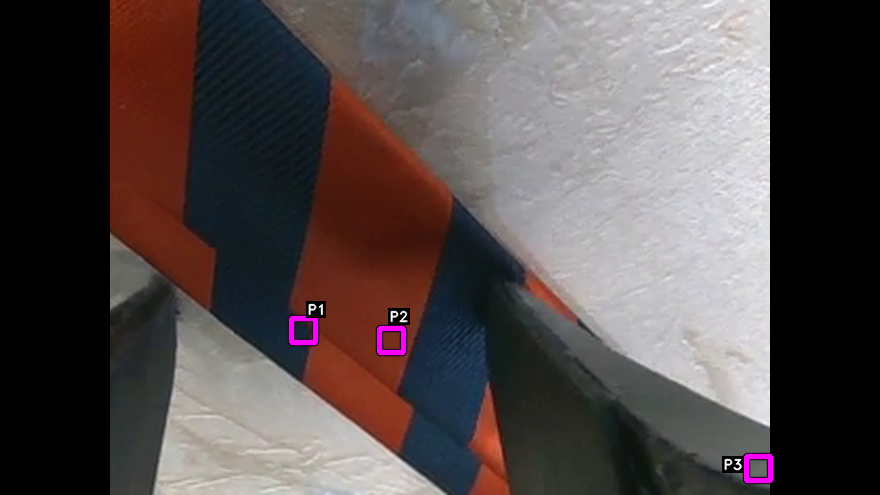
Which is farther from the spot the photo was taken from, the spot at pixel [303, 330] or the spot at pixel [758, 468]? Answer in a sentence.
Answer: The spot at pixel [303, 330] is the more distant one.
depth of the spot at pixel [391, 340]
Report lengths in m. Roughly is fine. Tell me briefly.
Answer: 0.16 meters from the camera.
